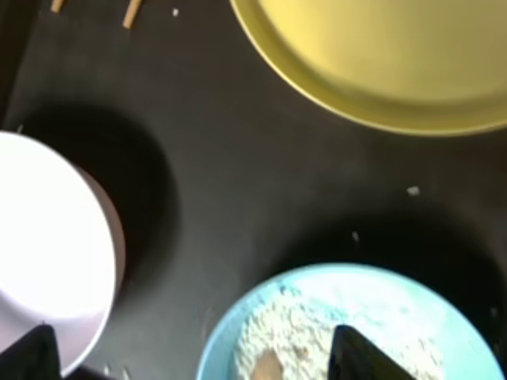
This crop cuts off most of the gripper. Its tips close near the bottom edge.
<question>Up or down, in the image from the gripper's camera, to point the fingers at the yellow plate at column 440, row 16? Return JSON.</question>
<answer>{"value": "up"}</answer>
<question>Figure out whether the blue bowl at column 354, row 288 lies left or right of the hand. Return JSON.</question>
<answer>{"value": "right"}</answer>
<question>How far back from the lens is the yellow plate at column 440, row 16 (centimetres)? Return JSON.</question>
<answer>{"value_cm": 22.6}</answer>
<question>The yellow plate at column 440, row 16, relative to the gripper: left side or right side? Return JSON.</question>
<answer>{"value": "right"}</answer>
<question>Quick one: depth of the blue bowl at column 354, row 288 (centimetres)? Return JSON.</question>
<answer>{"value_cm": 23.4}</answer>
